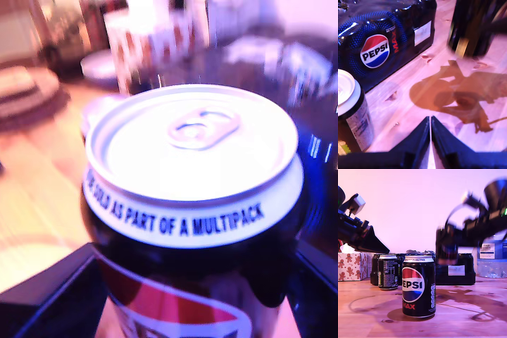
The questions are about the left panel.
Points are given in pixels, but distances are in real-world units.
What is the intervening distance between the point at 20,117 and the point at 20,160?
0.095 meters

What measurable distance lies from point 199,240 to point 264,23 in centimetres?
46.5

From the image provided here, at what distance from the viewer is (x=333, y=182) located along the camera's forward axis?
0.665ft

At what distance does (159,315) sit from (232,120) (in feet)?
0.181

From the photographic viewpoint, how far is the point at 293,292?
0.109m

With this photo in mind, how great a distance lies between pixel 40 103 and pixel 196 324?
0.538 meters

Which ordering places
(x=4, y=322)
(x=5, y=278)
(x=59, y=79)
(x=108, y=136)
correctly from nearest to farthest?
(x=4, y=322) → (x=108, y=136) → (x=5, y=278) → (x=59, y=79)

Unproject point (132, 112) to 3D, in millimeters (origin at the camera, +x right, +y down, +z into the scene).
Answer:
(-11, -17, 98)

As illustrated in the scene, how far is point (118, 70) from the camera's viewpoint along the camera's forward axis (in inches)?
22.50

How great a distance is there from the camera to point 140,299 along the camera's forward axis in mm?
79

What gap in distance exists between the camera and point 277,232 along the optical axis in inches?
2.82

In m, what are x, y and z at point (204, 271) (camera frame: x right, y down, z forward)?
(0.008, 0.022, 0.069)

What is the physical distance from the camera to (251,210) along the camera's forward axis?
0.224 feet

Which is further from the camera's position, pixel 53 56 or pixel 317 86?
pixel 53 56

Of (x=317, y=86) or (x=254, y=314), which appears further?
(x=317, y=86)

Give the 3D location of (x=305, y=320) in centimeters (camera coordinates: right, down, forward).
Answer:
(4.4, 4.9, 10.1)

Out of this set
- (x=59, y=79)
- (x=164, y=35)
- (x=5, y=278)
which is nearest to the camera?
(x=5, y=278)

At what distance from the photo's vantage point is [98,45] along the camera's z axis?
73.6 centimetres

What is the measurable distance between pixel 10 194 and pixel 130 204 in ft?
1.279

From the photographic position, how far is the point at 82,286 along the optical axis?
9.8 centimetres

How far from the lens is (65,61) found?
2.288 ft

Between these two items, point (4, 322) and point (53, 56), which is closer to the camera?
point (4, 322)

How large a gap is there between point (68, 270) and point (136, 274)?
0.031 m
